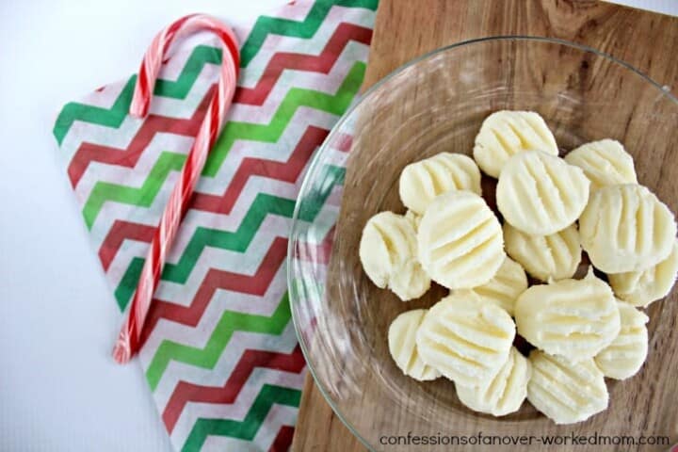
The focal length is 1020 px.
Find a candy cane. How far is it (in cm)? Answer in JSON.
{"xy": [189, 167], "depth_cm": 41.1}
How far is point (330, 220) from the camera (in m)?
0.381
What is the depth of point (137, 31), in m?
0.428
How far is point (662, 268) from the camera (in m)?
0.358
